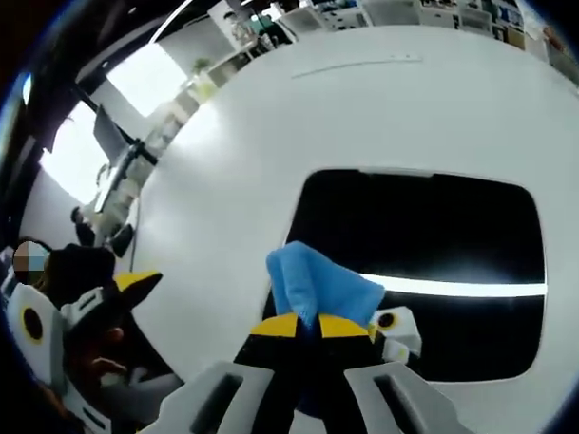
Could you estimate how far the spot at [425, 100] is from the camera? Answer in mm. 185 millimetres
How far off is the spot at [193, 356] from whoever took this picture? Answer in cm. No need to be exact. 16 centimetres
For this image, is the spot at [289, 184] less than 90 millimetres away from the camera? no
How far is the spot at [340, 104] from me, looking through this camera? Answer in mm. 245 millimetres
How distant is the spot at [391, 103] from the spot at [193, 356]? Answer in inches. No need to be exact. 15 inches
